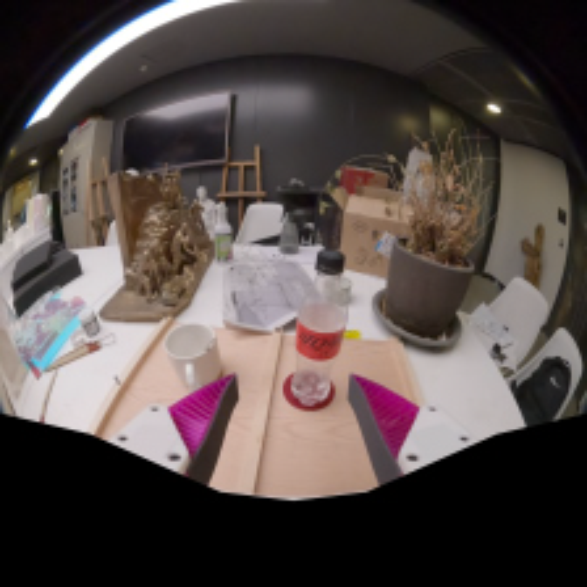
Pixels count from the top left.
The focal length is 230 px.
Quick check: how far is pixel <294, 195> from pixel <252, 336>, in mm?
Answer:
~1960 mm
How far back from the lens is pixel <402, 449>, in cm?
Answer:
~6.6 cm
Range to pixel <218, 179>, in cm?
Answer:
~213.3 cm
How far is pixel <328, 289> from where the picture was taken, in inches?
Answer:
~9.5 in
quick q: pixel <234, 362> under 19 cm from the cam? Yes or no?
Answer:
no
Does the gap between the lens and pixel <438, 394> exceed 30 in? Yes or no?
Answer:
no
